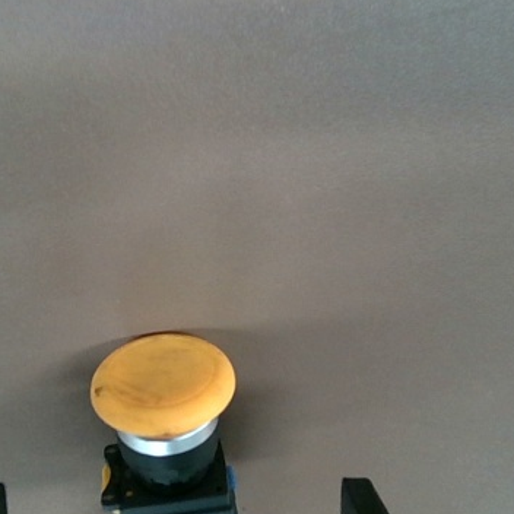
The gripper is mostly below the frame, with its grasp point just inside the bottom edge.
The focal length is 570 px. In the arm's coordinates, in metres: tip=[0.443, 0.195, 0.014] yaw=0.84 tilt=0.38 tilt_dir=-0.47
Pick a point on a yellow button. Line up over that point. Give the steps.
Yellow button: pixel (162, 387)
Going straight down, the gripper lands at: (177, 493)
Error right in the picture ≈ -0.002 m
Error up in the picture ≈ 0.037 m
Picture right, in the arm's axes = (cos(yaw), sin(yaw)) = (cos(0.84), sin(0.84)) = (0.667, 0.745)
Picture up, in the arm's axes = (-sin(yaw), cos(yaw)) = (-0.745, 0.667)
Move = error right * picture right + error up * picture up = -0.002 * (0.667, 0.745) + 0.037 * (-0.745, 0.667) = (-0.029, 0.023) m
New position = tip + move = (0.443, 0.195) + (-0.029, 0.023) = (0.414, 0.218) m
Distance to move = sqrt((-0.029)^2 + 0.023^2) = 0.037 m
Lined up before the move (within 0.02 m)? 0.037 >= 0.02, so no
